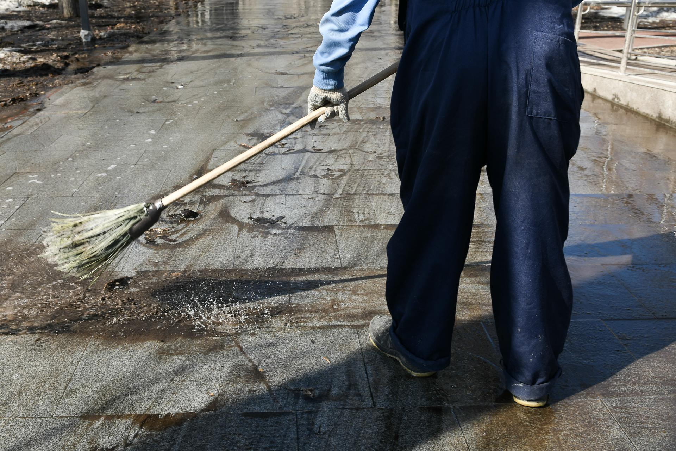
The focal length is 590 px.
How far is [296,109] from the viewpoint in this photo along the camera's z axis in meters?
6.79

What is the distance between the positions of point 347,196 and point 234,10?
1330 cm

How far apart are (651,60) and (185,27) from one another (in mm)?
9336

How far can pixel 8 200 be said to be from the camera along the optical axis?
4.26 m

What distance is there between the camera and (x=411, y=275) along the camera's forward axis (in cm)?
237

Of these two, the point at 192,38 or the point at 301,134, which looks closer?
the point at 301,134

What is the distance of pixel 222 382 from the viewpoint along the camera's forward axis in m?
2.43

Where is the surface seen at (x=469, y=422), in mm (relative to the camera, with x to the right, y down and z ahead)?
(495, 738, 2230)

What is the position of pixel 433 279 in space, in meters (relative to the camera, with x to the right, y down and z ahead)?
(0.37, 0.21, 2.27)

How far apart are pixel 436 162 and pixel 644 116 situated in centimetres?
562

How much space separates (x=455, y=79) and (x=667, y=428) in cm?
149

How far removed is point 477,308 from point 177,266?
66.3 inches

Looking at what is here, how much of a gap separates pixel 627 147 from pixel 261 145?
14.0 ft

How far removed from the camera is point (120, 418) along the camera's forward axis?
7.33ft

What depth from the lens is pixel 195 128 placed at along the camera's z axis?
6055 millimetres

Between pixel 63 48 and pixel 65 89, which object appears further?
pixel 63 48

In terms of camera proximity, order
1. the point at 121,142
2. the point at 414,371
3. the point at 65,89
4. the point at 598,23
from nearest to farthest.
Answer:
1. the point at 414,371
2. the point at 121,142
3. the point at 65,89
4. the point at 598,23

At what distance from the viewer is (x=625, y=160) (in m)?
5.27

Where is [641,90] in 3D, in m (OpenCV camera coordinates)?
(3.46, -1.54, 6.77)

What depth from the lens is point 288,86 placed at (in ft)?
25.8

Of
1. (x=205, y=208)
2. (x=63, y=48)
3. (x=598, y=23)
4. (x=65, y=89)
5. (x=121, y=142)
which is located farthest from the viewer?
(x=598, y=23)

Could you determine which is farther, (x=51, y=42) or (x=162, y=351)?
(x=51, y=42)

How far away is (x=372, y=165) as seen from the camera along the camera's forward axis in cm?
505
